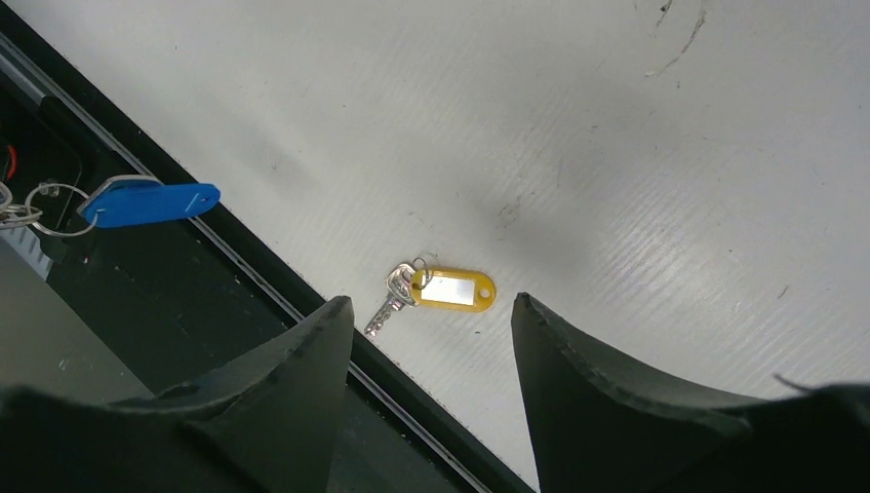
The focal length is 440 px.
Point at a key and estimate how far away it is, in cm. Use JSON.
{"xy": [400, 298], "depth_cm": 25.9}
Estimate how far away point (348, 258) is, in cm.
26.6
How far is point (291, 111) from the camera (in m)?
0.262
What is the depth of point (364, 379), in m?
0.280
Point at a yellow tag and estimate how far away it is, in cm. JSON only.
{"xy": [458, 290], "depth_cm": 24.7}
